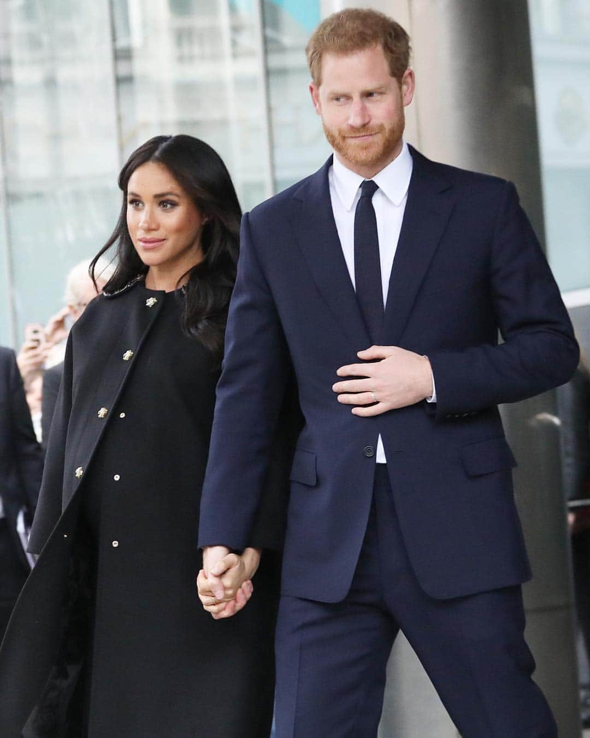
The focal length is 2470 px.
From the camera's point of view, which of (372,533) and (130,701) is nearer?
(372,533)

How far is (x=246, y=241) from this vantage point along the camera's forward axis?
560 centimetres

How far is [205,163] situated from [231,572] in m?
1.60

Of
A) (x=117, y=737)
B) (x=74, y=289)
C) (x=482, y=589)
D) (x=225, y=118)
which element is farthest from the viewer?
(x=225, y=118)

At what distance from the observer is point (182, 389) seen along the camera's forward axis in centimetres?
635

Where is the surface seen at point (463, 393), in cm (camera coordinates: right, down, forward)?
(34, 5, 494)

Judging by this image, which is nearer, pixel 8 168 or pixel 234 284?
pixel 234 284

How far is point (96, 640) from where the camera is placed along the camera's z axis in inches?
252

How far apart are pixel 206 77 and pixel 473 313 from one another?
1717 cm

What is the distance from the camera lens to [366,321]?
17.1ft

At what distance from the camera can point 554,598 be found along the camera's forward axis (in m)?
7.66

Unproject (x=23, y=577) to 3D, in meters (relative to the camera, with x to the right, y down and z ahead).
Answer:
(-1.12, 0.86, 10.24)

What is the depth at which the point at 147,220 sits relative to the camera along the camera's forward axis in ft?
21.1

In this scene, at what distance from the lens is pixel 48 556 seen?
623 centimetres

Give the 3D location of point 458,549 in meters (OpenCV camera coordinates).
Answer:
(0.33, 0.36, 4.96)

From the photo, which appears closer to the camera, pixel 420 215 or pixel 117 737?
pixel 420 215

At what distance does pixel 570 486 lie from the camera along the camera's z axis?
894 cm

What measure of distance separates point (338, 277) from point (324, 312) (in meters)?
0.08

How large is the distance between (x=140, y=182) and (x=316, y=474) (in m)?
1.55

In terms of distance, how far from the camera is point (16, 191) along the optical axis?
2373 cm

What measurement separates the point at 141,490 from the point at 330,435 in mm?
1261

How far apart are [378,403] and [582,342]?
4.37 meters

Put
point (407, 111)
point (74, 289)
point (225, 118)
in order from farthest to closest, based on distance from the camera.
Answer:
point (225, 118) → point (74, 289) → point (407, 111)
